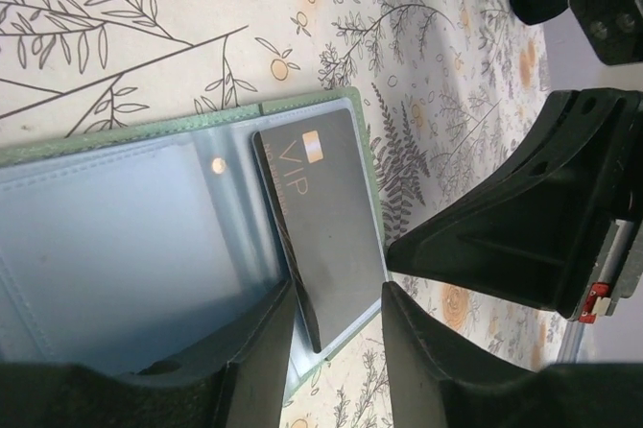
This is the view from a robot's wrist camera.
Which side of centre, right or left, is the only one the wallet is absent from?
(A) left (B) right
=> B
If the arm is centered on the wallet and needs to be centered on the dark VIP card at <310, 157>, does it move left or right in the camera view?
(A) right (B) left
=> A
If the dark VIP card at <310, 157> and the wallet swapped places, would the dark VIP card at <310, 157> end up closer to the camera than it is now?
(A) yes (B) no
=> A
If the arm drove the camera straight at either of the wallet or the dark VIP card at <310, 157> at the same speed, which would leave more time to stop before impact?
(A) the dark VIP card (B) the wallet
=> A
